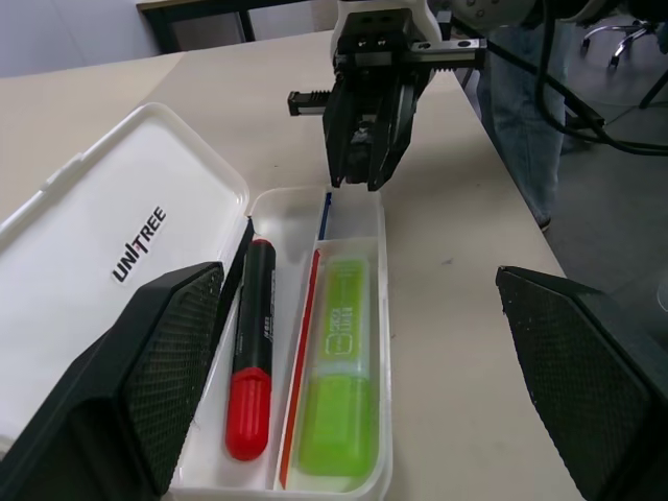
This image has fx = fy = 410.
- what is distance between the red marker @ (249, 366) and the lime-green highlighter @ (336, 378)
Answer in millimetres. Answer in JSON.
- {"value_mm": 40}
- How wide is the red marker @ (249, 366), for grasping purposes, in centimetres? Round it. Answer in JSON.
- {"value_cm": 2}
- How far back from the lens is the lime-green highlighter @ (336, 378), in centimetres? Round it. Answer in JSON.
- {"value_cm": 18}
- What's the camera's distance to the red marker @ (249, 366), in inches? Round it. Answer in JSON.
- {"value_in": 7}
